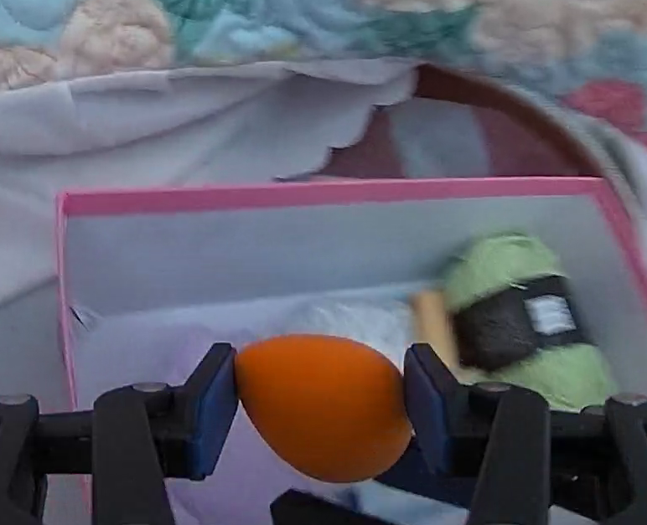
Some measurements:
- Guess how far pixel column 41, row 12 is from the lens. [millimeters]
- 214 mm.
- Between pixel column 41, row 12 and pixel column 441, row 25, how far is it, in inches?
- 6.6 in.
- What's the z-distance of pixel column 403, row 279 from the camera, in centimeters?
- 35.8 cm.
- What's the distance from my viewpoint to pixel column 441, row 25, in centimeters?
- 25.3 cm.
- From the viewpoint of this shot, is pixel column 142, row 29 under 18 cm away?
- No.
